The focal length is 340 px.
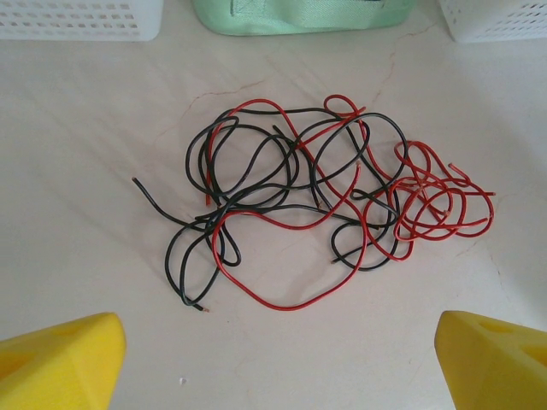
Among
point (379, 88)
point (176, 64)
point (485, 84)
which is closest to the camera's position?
point (176, 64)

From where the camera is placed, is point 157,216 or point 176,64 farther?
point 176,64

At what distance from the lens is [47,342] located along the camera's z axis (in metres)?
0.07

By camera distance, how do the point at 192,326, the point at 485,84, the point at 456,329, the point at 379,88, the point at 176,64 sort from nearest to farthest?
the point at 456,329 < the point at 192,326 < the point at 176,64 < the point at 379,88 < the point at 485,84

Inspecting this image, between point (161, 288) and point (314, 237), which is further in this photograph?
point (314, 237)

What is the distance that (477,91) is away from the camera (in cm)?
37.7

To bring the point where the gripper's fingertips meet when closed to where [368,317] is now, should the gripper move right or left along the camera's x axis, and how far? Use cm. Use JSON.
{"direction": "right", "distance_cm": 8.0}

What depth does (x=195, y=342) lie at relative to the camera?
262 millimetres

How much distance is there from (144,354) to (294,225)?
15.8 centimetres

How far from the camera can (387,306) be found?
0.959 ft

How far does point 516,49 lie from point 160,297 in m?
0.49

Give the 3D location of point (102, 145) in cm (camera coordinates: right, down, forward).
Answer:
(-15.2, -5.2, 29.5)

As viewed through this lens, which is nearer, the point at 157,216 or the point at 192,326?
the point at 192,326

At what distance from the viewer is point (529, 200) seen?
34.6 centimetres

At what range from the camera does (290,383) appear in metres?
0.26

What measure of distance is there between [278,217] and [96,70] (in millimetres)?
221

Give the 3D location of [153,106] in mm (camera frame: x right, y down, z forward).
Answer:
(-113, -92, 313)

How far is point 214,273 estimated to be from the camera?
0.896 ft

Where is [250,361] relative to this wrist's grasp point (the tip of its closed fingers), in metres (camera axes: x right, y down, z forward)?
(-0.020, 0.089, 0.170)

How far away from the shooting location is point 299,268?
290 millimetres

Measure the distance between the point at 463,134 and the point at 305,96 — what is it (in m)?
0.17

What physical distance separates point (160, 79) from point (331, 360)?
0.30 metres

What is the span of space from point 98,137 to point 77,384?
268 mm

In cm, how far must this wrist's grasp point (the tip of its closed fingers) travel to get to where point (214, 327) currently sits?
19.1

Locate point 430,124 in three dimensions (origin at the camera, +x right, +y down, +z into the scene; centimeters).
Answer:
(16.6, -8.5, 35.4)

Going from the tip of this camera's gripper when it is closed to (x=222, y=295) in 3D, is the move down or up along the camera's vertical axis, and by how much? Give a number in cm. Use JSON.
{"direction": "down", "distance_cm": 4.0}

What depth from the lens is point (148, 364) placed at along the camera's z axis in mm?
252
